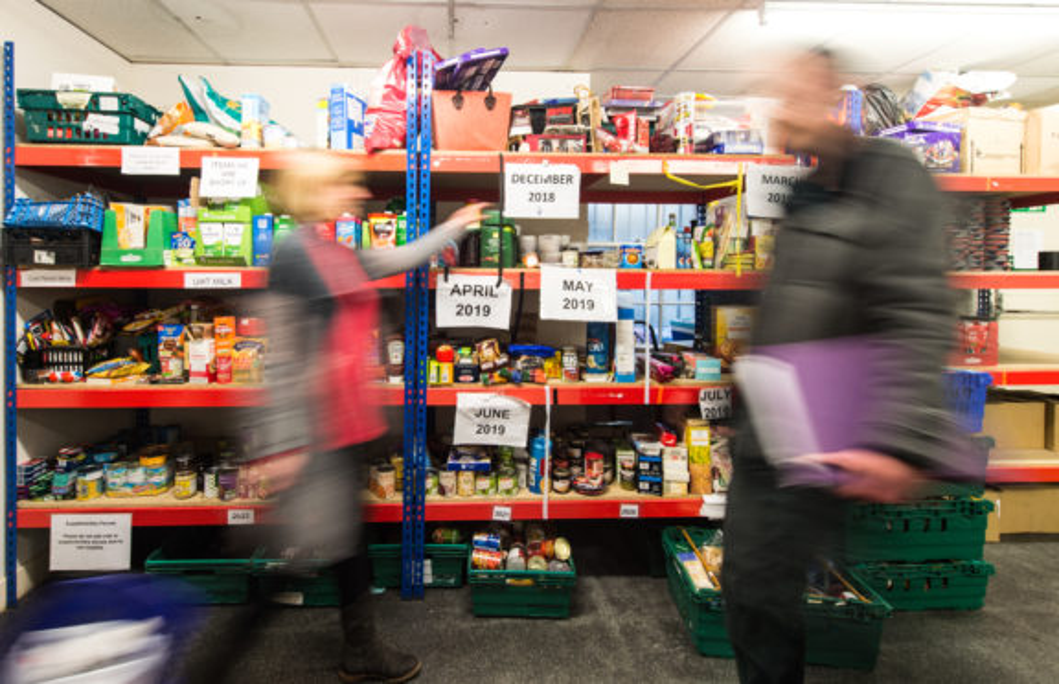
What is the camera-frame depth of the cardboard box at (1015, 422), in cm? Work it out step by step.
Edge pixels: (984, 425), (1046, 425)
Actual size across the line of sight ~ 34.3 cm
Apparent size = 1046 - 984 = 62 px
Focal length ~ 530 px
Depth = focal length * actual size / apparent size = 530 * 34.3 / 62 = 293.2 cm
